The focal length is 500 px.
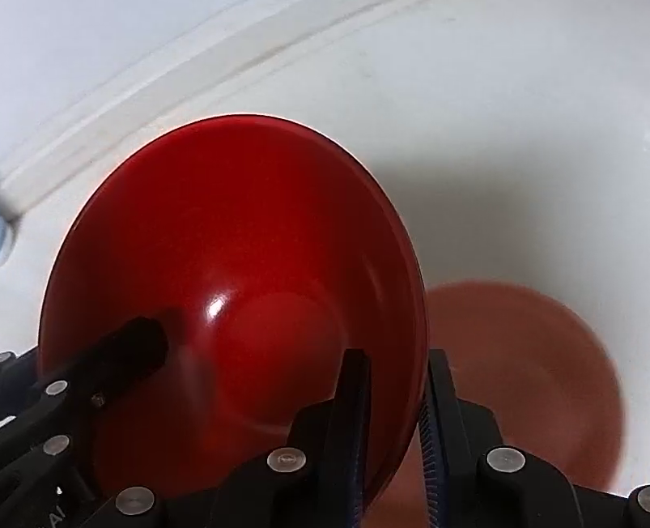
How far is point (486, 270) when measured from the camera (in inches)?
10.36

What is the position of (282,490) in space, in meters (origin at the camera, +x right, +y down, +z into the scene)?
(-0.007, 0.034, 0.069)

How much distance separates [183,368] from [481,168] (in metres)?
0.224

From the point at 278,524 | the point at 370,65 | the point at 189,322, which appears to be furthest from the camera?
the point at 370,65

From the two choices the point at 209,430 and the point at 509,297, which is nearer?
the point at 209,430

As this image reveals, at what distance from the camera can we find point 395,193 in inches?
12.10

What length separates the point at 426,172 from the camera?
307mm

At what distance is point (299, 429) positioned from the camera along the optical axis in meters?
0.089

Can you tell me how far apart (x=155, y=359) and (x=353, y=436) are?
0.081m

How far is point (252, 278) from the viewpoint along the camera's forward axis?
152 mm

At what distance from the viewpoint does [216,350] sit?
0.501ft

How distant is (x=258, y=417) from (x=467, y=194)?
199 mm

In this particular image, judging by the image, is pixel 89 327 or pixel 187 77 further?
pixel 187 77

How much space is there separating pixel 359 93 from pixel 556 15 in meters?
0.182

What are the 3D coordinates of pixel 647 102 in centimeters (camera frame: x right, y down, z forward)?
(22.1, -11.0, 27.9)

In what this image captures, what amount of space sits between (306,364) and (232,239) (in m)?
0.043

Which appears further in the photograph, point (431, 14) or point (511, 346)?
point (431, 14)

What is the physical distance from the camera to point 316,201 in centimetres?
12.7

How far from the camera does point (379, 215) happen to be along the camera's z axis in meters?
0.108

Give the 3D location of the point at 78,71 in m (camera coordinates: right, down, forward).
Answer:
(-0.218, -0.159, 0.372)

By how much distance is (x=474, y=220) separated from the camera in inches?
11.04

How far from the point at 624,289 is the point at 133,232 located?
0.768 ft

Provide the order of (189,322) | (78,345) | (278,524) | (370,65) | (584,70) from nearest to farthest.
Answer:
(278,524) → (78,345) → (189,322) → (584,70) → (370,65)
